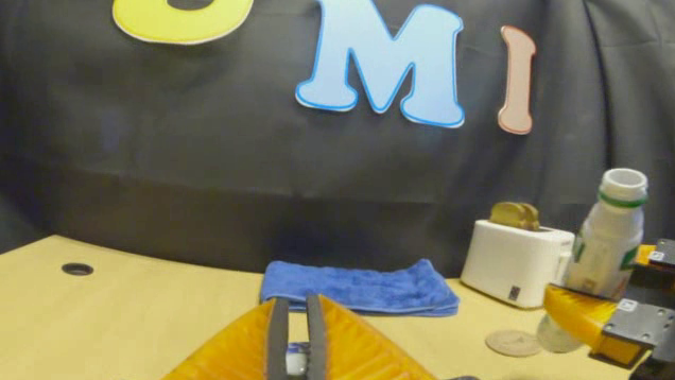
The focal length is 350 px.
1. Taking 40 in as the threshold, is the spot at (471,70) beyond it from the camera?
nope
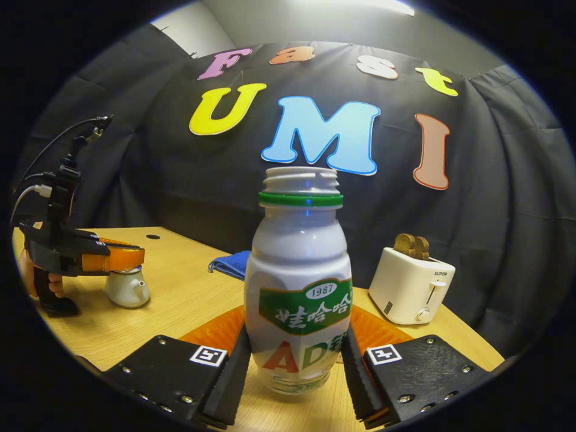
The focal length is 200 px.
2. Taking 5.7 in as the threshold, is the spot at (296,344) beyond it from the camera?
nope
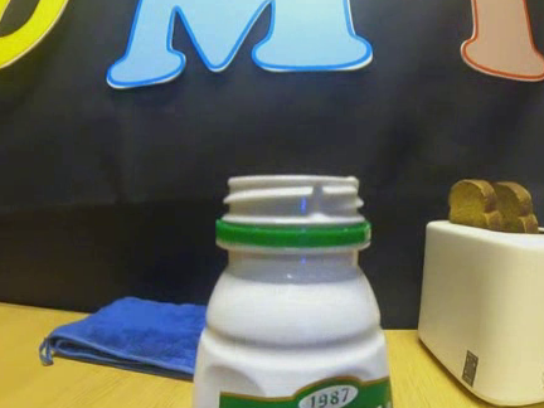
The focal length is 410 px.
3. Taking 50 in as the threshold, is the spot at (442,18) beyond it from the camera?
nope
